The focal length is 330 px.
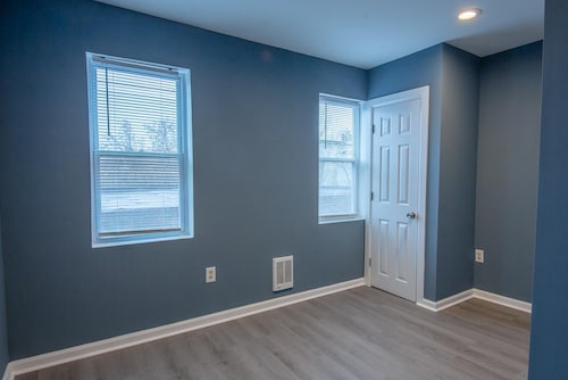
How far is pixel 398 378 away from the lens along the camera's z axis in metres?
2.06

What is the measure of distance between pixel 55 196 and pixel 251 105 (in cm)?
169

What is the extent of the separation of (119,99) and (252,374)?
7.31 ft

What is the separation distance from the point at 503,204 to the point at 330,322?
2.15 m

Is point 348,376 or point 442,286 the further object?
point 442,286

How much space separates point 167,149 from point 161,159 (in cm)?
10

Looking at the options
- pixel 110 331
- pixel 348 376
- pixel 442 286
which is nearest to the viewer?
pixel 348 376

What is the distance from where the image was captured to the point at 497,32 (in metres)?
2.74

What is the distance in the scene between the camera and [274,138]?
10.6 ft

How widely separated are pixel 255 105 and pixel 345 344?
7.34ft

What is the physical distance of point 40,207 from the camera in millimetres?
2327

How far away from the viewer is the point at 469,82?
3.25m

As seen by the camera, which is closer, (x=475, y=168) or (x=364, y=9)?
(x=364, y=9)

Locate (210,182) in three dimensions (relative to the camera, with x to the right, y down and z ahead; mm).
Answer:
(-630, -63, 2924)

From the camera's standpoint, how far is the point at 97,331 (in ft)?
8.19

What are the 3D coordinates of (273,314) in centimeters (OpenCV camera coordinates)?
(-9, 119, 311)

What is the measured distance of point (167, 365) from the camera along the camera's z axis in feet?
7.59

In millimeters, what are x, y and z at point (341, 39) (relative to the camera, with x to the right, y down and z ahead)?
(538, -1379, 2976)

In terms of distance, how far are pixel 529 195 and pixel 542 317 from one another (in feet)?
8.61

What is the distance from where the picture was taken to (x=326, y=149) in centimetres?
367

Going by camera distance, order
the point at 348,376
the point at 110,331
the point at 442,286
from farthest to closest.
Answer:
the point at 442,286 → the point at 110,331 → the point at 348,376

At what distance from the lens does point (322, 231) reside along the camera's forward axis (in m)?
3.57

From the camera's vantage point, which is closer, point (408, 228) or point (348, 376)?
point (348, 376)
